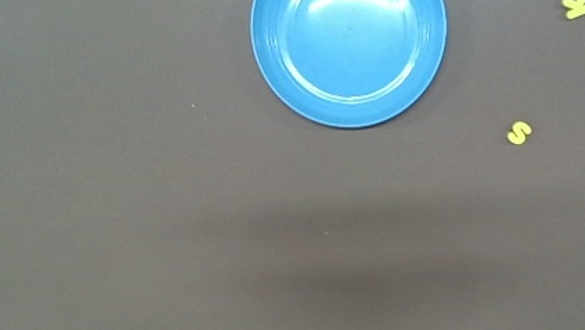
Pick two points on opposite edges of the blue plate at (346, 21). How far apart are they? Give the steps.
Actual span ≈ 19.6 cm
Edge pixels: (252, 25), (446, 25)
Span in the image = 446 - 252 = 194 px
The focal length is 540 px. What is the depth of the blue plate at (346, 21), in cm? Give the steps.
Distance from the camera = focal length × actual span / span in the image = 540 × 19.6 / 194 = 54.6 cm
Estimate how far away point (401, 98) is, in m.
0.563
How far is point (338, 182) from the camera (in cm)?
60.1
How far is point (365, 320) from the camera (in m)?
0.636
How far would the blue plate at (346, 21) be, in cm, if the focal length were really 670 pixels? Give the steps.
Distance from the camera = focal length × actual span / span in the image = 670 × 19.6 / 194 = 67.7 cm
